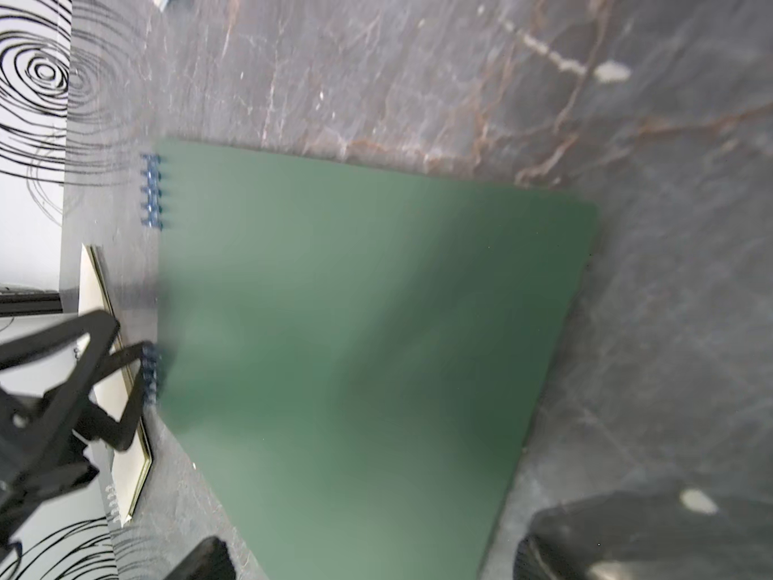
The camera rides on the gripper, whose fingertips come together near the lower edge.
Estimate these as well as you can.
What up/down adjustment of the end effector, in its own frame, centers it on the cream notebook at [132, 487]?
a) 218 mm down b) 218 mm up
a
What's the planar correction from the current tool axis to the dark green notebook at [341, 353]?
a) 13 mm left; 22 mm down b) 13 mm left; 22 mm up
b
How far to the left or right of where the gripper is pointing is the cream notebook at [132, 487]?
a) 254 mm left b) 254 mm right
a
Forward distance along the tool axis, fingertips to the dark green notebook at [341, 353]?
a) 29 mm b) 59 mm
b
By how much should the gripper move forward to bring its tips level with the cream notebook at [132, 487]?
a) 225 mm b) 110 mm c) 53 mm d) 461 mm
a
